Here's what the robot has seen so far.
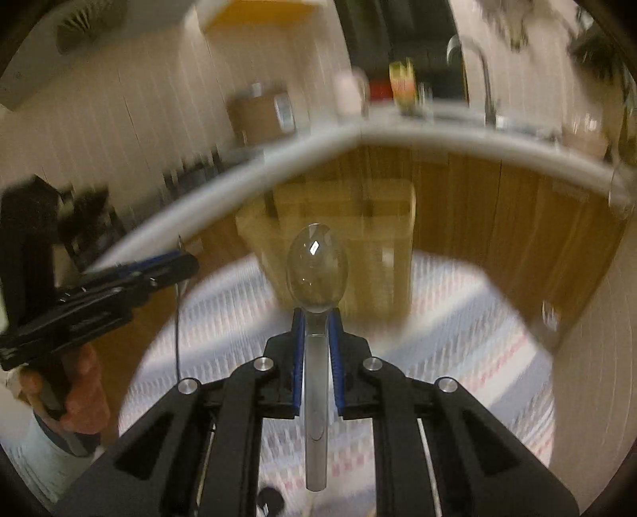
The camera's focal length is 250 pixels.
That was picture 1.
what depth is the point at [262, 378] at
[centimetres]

7.3

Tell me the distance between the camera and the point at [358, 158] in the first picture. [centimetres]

85.5

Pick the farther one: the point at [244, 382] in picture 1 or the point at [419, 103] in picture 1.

point at [419, 103] in picture 1

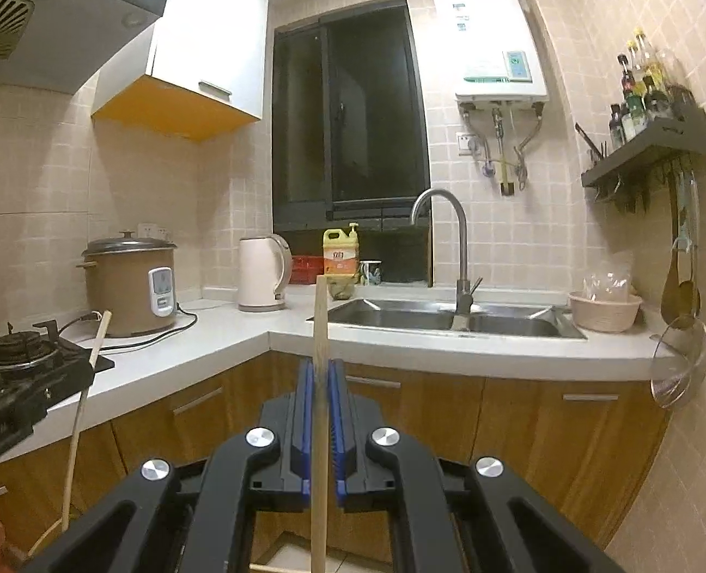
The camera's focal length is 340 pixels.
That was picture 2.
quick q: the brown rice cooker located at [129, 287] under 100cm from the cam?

Yep

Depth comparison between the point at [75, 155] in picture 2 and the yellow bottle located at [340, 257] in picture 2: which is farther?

yellow bottle located at [340, 257] in picture 2

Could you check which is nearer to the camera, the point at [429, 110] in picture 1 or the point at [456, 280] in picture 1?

point at [456, 280] in picture 1

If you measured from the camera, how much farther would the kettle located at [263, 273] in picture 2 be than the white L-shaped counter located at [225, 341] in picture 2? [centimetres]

33.2

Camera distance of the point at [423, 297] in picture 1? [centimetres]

31.0

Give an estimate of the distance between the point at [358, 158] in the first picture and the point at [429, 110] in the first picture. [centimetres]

65.6

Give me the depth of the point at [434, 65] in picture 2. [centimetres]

110.5

